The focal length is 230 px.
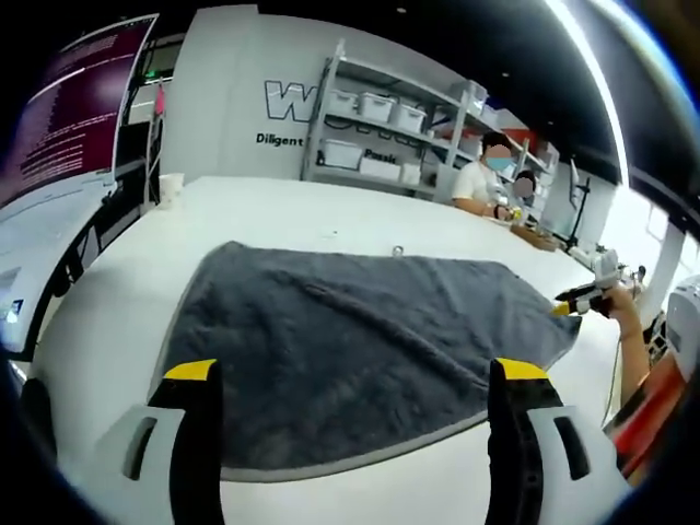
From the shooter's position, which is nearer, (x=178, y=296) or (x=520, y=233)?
(x=178, y=296)

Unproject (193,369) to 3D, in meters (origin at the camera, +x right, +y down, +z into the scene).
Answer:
(-0.076, 0.050, 0.080)

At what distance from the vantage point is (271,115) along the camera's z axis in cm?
206.9

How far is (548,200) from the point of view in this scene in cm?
349.3

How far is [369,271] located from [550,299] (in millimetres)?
518

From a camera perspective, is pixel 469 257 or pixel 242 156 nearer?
pixel 469 257

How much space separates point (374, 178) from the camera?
7.636 ft

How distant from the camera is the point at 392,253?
1.559 feet

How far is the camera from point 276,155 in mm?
2311

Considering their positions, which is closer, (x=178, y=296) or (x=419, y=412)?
(x=419, y=412)

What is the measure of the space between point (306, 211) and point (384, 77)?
2.17 meters

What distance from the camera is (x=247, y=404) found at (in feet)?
0.47

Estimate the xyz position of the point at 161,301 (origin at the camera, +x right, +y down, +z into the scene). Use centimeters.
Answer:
(-23.8, 4.8, 20.9)

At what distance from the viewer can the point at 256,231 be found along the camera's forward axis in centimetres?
43.6

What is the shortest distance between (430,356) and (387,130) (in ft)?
9.66

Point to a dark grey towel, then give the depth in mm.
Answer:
[350, 350], 224 mm

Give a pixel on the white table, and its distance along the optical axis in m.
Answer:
(295, 218), 0.543 m

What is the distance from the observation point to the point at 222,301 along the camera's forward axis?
9.27 inches

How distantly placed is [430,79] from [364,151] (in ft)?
4.65

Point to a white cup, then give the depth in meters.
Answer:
(172, 187), 0.427 meters
